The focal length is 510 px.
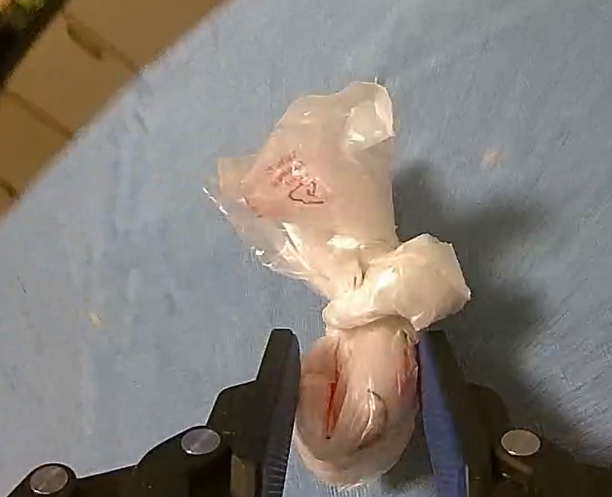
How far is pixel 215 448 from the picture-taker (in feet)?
0.264

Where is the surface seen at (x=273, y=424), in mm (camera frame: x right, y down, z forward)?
(-6, 33, 92)

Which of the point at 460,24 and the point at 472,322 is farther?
the point at 460,24

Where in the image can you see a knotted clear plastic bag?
(352, 296)

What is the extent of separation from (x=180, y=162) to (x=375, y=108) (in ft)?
0.675

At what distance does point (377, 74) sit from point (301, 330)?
4.82 inches

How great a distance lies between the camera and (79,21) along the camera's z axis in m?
1.221

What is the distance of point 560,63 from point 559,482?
15.4cm

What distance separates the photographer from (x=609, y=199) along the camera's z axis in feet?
0.436

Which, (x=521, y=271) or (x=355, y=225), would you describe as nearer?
(x=355, y=225)

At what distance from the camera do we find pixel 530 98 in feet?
0.546

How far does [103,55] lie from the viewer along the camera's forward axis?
132.3cm

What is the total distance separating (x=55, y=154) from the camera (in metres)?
1.451

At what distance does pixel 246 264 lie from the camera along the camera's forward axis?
22.4 centimetres

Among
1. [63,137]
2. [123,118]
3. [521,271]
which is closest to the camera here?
[521,271]

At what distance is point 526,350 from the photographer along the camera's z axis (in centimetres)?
13.3

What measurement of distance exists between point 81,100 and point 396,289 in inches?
62.30

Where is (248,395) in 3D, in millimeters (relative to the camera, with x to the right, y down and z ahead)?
(-12, 29, 99)
